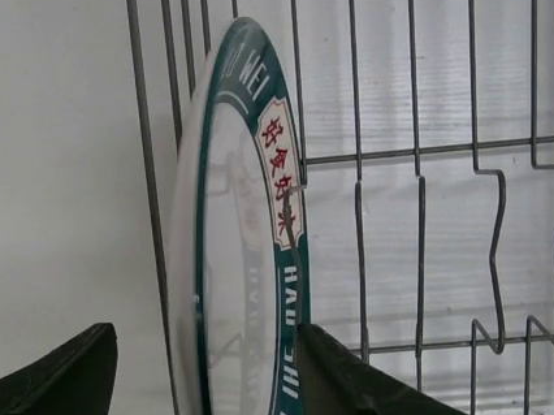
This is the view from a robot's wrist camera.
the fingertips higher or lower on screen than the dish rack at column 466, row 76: lower
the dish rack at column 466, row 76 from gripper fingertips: 23 cm
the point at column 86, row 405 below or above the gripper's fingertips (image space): below
